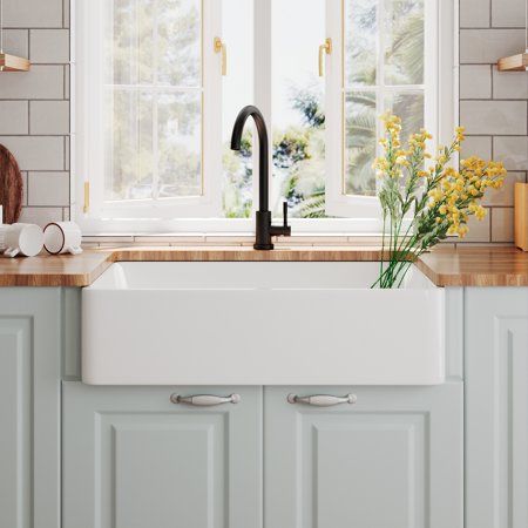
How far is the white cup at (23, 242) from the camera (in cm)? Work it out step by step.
Opposite edges: (2, 240), (43, 240)
Actual size ≈ 10.7 cm
Size in the image = 43 - 2 = 41 px
Focal length ≈ 910 px
Depth = focal length × actual size / size in the image = 910 × 10.7 / 41 = 237.5 cm
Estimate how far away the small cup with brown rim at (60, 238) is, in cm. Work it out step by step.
Opposite edges: (43, 238), (82, 238)
Actual size ≈ 10.6 cm
Size in the image = 82 - 43 = 39 px
Depth = focal length × actual size / size in the image = 910 × 10.6 / 39 = 247.3 cm
